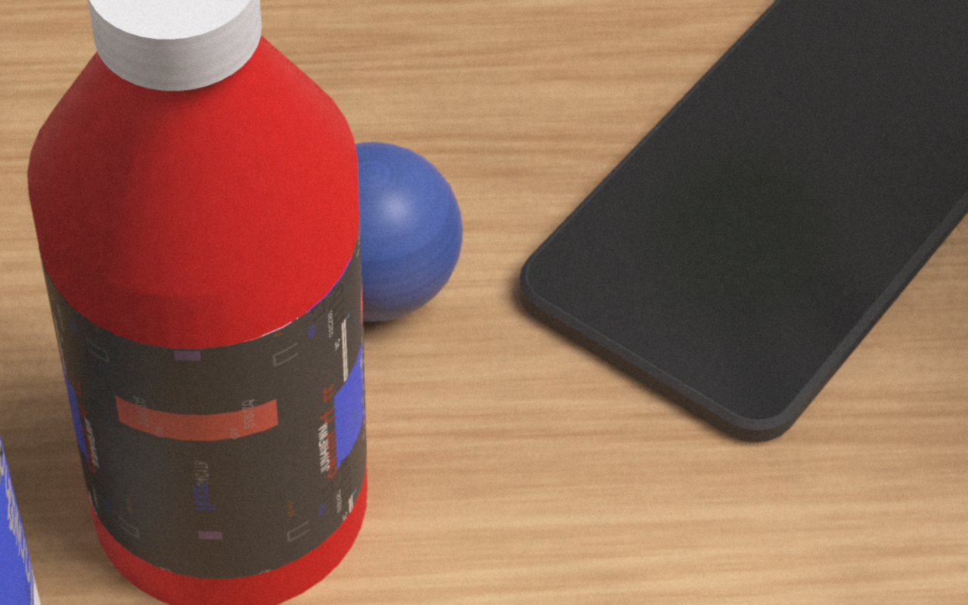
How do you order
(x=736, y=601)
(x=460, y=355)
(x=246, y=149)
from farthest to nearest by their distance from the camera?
(x=460, y=355) > (x=736, y=601) > (x=246, y=149)

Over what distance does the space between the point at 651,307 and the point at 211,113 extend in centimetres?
17.6

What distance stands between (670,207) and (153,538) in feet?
0.53

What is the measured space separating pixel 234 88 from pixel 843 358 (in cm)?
20.1

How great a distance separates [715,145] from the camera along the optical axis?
1.998ft

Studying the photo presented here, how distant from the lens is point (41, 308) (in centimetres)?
58.3

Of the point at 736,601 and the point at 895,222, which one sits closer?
the point at 736,601

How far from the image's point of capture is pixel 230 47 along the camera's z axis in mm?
419

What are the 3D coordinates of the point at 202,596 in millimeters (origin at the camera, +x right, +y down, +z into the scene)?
(-62, 64, 526)

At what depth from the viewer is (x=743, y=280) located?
582mm

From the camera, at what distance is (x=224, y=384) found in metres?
0.46

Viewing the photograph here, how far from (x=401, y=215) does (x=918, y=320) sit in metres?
0.13

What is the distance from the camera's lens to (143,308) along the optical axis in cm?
44.5

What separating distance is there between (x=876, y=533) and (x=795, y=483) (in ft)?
0.07

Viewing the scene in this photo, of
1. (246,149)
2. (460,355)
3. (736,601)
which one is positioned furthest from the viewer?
(460,355)

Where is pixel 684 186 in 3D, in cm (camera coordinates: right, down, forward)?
(5.0, -2.9, 60.0)

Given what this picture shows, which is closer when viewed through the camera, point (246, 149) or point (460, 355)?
point (246, 149)

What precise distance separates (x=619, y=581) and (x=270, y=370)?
114 millimetres

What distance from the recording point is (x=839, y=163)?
23.86 inches

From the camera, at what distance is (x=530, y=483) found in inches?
21.84

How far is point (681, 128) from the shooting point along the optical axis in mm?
612

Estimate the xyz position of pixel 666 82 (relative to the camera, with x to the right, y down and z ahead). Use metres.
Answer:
(0.048, -0.058, 0.633)
